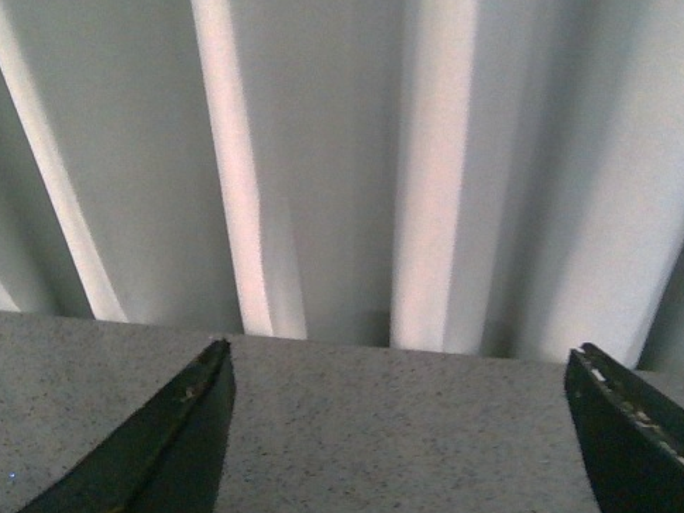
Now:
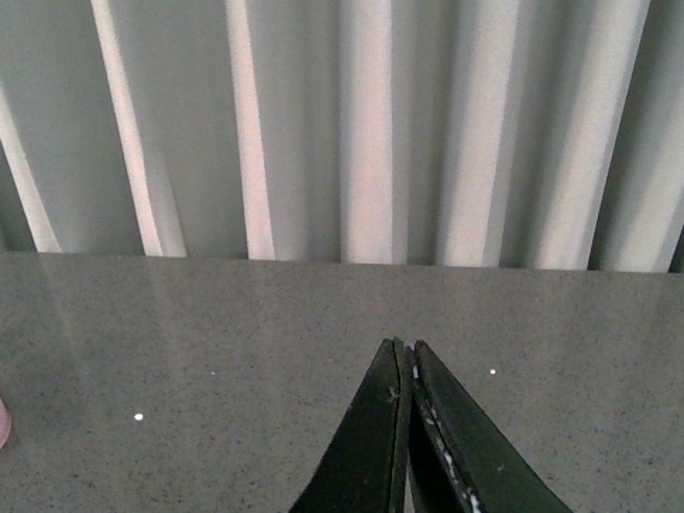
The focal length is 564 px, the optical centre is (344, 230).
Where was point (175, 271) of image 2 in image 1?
[295, 363]
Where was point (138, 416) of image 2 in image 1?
out of view
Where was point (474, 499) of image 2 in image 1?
on the gripper
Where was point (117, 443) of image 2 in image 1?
out of view
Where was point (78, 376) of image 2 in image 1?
out of view
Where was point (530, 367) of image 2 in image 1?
out of view
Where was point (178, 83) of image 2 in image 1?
[311, 84]
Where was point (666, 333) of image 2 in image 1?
out of view
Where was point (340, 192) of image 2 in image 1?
[551, 251]
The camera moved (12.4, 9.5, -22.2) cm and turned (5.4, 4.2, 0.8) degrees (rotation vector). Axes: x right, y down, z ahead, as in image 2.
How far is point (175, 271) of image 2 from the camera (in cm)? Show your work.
In image 1: (295, 363)
Lens distortion: small
Without the rotation = (295, 363) rotated by (-5.4, -4.2, -0.8) degrees = (253, 423)
Parallax in y = 423 - 271 = 152 px
Pixels from centre = 423 - 230 = 193 px
Depth = (focal length × move down - pixels from centre × move ahead) / parallax = (564 × 9.5 - 193 × (-22.2)) / 152 = (5358 - (-4284.6)) / 152 = 9642.6 / 152 = 63.4 cm
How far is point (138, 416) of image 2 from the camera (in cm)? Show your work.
In image 1: out of view, so can't triangulate
Estimated depth ≈ 44.3 cm
